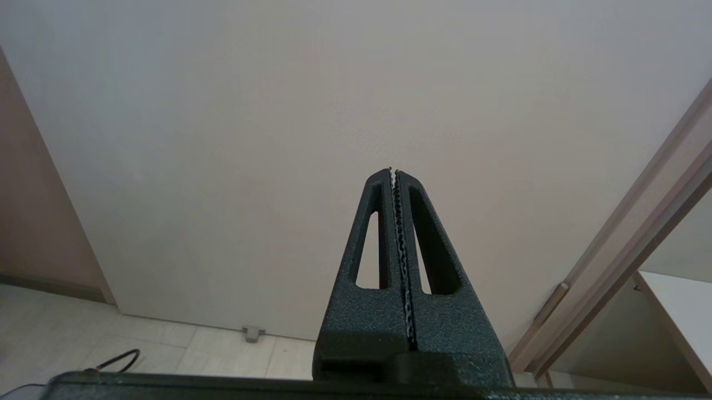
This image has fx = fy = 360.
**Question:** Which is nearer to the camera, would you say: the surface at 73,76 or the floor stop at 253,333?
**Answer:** The surface at 73,76 is closer.

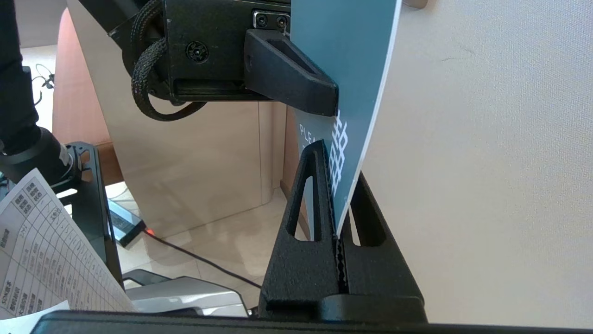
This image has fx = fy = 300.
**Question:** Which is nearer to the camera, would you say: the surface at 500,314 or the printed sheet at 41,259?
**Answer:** The printed sheet at 41,259 is closer.

